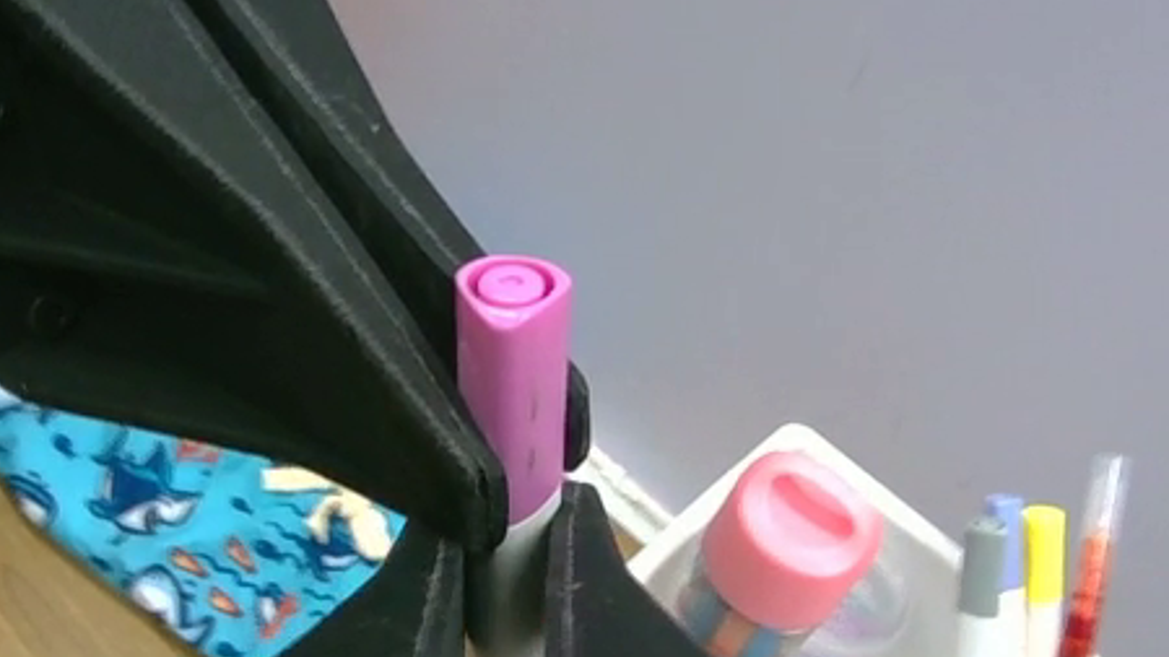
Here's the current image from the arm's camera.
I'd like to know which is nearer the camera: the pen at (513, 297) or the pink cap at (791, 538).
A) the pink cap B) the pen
B)
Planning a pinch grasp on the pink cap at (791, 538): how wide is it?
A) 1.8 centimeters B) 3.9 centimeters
B)
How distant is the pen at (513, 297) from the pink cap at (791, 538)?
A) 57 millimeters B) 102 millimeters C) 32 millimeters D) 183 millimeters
D)
